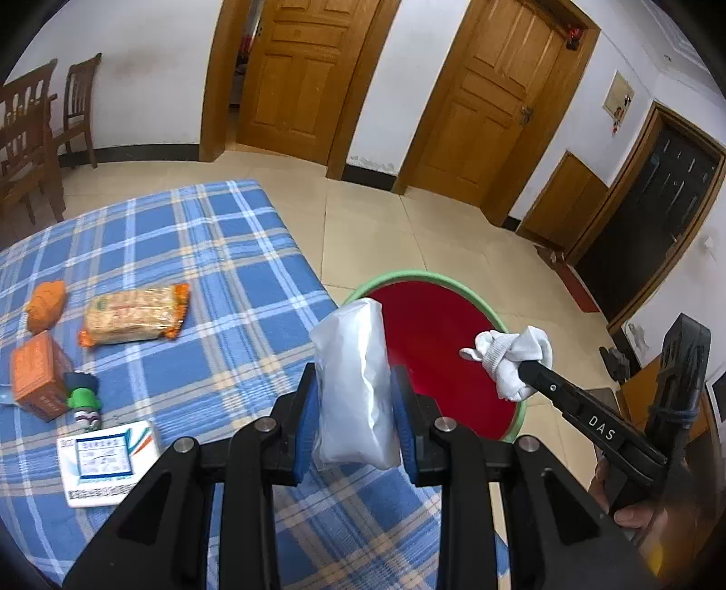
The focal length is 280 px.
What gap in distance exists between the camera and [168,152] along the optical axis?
136.5cm

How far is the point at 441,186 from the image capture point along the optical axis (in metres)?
2.001

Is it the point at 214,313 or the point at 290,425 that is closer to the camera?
the point at 290,425

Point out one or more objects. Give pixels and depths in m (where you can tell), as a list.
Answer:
- card (107, 461)
- white packet (354, 386): 0.102 m
- orange box (39, 381)

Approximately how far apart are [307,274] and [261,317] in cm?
6.9

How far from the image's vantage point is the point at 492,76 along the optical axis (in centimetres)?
129.6

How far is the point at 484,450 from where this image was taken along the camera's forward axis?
68 mm

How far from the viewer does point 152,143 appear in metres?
1.287

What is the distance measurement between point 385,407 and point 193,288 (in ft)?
0.671

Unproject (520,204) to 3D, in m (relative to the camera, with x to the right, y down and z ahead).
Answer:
(1.292, -0.772, 1.878)

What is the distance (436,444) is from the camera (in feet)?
0.232

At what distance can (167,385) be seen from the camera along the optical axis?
0.519 feet

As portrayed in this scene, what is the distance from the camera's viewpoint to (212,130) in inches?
52.99

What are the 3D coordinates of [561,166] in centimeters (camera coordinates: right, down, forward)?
(155.6, -103.1, 155.5)

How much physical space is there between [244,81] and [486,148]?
73.48 inches

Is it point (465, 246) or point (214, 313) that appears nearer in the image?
point (214, 313)

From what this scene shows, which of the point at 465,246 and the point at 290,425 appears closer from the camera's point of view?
the point at 290,425

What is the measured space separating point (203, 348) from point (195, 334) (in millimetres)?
15
